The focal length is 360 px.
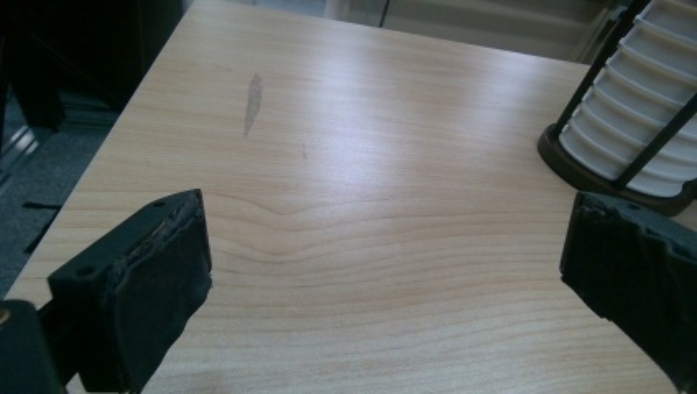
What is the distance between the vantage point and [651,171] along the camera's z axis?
22.6 centimetres

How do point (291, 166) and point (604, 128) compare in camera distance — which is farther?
point (604, 128)

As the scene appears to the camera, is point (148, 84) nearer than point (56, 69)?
Yes

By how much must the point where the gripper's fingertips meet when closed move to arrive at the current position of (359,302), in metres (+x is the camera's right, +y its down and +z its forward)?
(-0.005, 0.042, 0.035)

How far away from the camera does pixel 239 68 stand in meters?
0.291

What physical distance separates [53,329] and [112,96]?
152.5 centimetres

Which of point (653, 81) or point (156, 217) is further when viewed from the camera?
point (653, 81)

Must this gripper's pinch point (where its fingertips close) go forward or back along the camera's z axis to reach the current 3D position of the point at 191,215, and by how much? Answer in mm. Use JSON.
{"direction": "back", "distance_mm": 29}

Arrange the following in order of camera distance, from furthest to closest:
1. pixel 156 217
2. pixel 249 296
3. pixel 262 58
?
pixel 262 58, pixel 249 296, pixel 156 217

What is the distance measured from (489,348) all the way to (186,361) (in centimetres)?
11.3

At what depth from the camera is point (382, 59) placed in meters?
0.373

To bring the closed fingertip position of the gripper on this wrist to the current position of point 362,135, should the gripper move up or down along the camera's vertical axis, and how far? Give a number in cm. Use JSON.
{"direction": "up", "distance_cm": 4.5}

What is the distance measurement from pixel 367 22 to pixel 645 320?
1.586 meters

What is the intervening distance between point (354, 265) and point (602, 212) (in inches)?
3.99

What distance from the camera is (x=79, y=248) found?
14.1cm

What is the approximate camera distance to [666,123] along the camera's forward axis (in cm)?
21.0

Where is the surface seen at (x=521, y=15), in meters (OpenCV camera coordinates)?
(0.765, -0.803, 1.563)

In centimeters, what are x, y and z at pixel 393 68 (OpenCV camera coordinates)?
(4.6, -13.1, 36.0)

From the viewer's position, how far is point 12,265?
83.7 centimetres

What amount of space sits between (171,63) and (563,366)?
12.33 inches

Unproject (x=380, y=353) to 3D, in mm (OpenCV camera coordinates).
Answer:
(12, 58, 132)

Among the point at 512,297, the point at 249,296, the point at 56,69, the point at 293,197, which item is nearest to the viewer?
the point at 249,296

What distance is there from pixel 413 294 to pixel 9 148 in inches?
57.67

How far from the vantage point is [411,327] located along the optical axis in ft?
0.468

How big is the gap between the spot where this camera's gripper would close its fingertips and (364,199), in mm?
85

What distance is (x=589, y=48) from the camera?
1.693 meters

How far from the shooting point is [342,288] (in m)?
0.151
